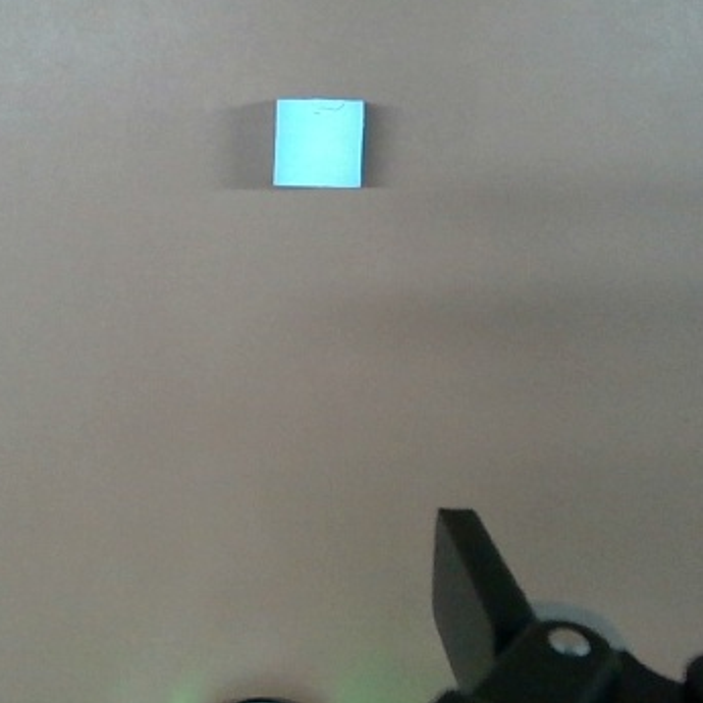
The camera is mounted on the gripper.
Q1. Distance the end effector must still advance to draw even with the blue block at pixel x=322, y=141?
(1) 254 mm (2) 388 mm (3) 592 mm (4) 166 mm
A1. (2)

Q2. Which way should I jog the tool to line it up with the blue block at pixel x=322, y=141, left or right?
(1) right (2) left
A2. (1)

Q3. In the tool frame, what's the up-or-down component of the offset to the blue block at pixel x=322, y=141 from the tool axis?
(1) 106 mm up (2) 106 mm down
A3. (1)

